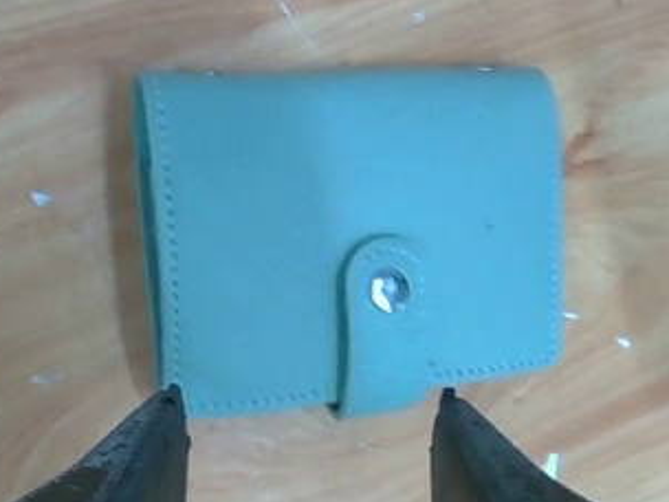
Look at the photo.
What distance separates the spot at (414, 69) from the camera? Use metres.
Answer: Roughly 0.231 metres
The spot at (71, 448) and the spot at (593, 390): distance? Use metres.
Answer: Roughly 0.148 metres
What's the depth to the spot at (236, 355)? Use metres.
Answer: Roughly 0.210 metres
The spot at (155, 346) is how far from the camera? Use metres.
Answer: Roughly 0.214 metres
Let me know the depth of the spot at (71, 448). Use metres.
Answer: Roughly 0.212 metres
